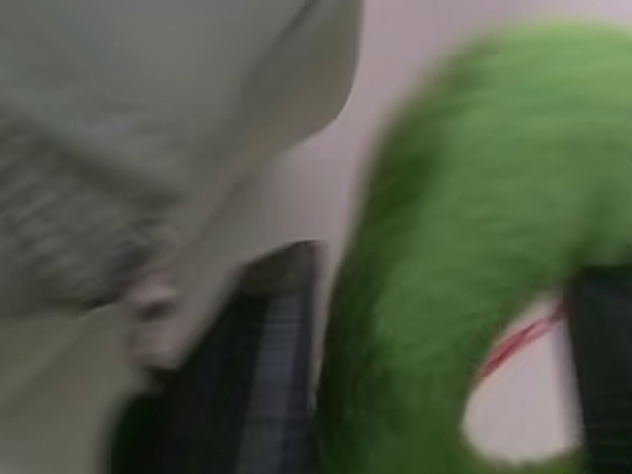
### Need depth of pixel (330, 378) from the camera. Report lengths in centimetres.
Somewhere near 8.4 centimeters.

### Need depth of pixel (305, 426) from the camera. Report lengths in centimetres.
Somewhere near 6.9 centimeters.

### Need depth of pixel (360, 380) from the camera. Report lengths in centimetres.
Somewhere near 8.3 centimeters.

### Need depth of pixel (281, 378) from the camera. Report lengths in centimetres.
Somewhere near 7.0 centimeters.

